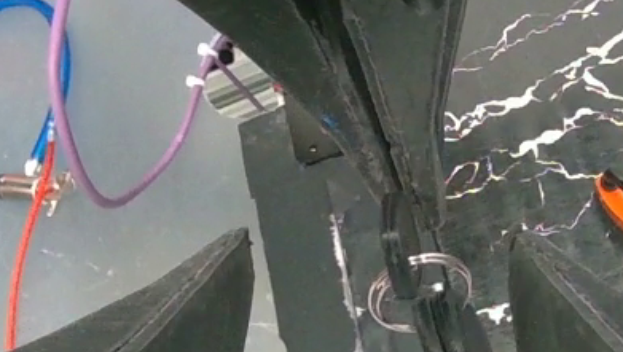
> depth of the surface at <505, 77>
46.0 centimeters
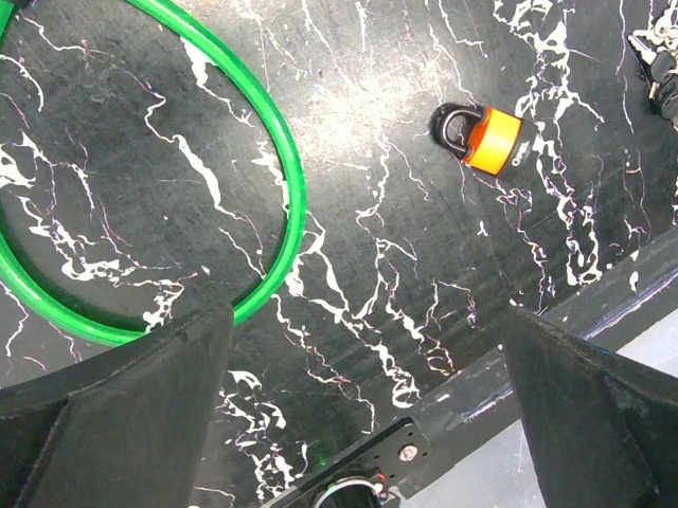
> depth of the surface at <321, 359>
38.0 centimeters
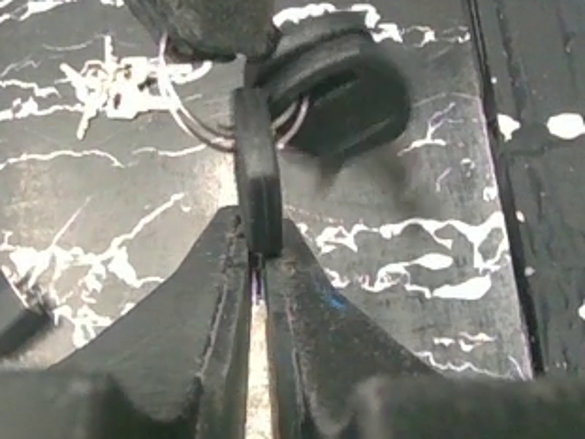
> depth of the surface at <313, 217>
40.7 centimeters
